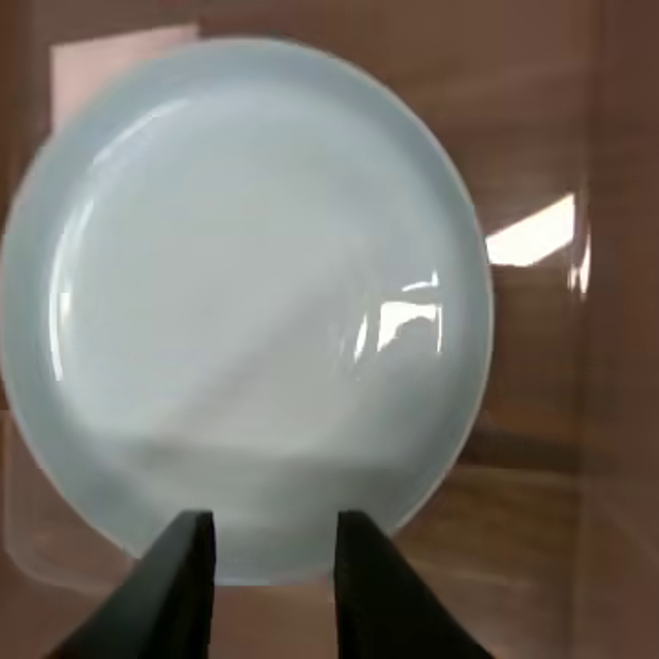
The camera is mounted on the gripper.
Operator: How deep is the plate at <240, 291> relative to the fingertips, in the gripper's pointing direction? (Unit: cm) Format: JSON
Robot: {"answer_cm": 12.6}
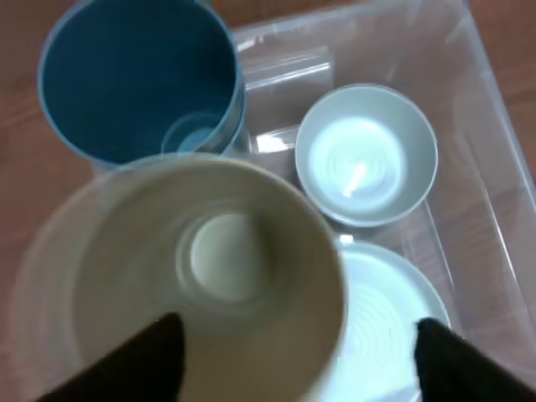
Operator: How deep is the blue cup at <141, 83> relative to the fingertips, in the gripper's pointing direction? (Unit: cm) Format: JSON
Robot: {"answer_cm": 15.9}
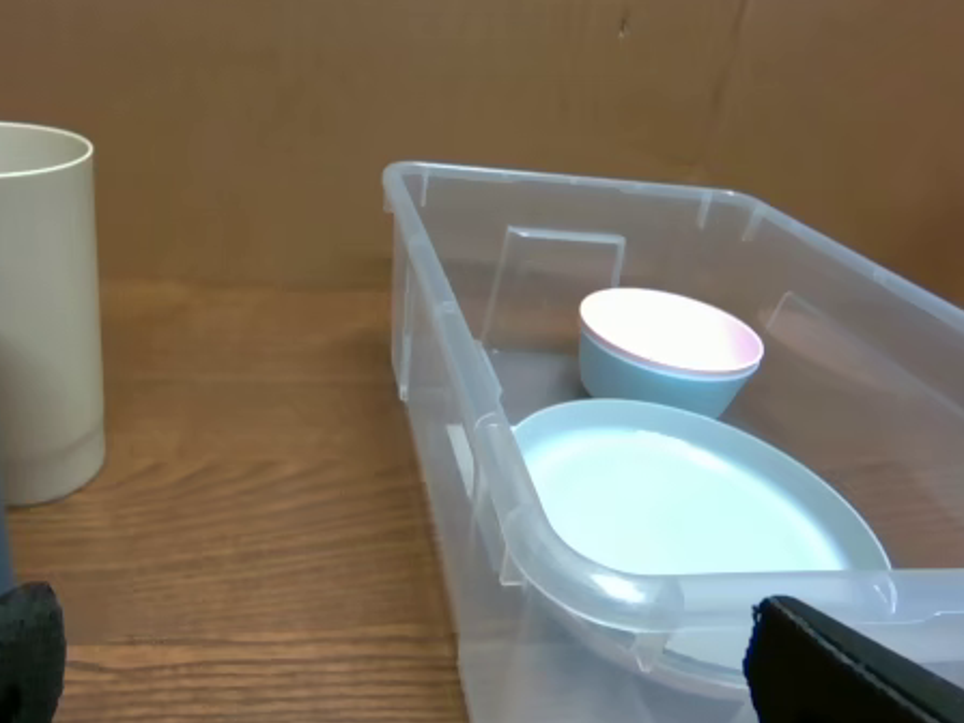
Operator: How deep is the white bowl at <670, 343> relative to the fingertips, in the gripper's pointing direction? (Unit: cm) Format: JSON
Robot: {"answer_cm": 33.6}
